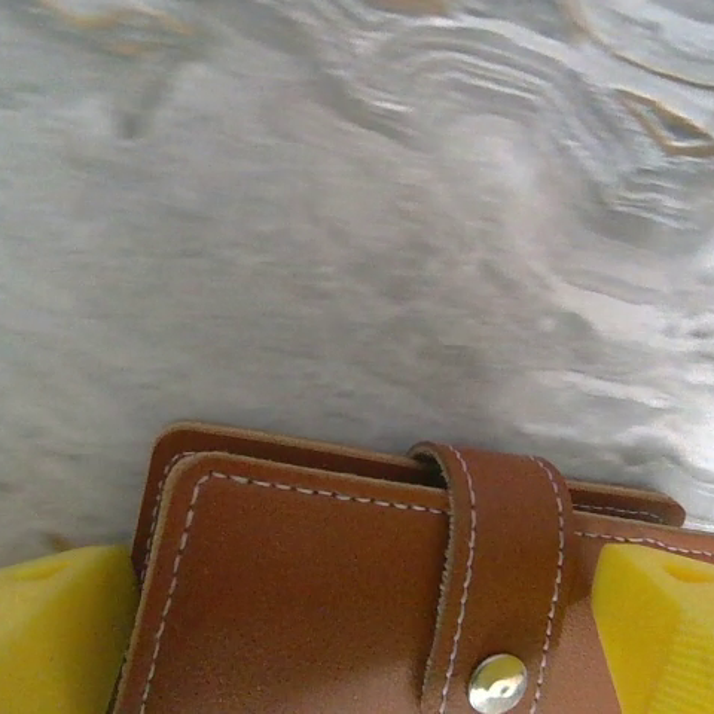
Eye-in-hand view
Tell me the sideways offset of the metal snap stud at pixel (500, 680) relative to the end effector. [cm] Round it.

2 centimetres to the right.

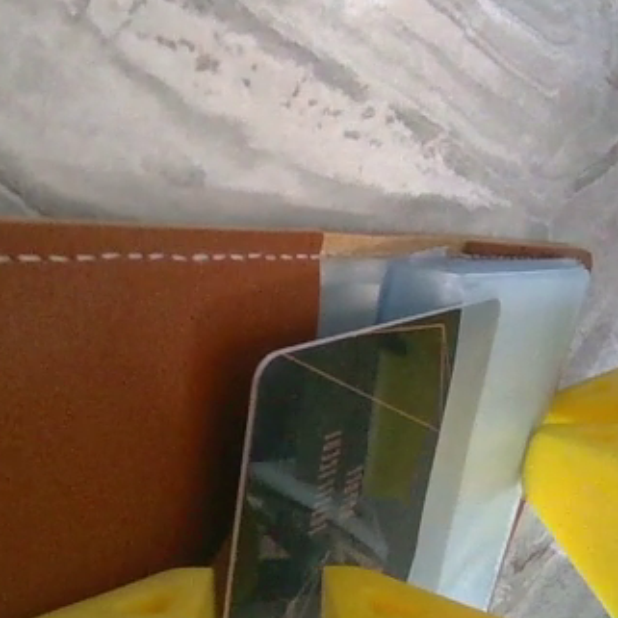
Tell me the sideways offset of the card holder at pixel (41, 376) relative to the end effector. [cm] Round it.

2 centimetres to the left.

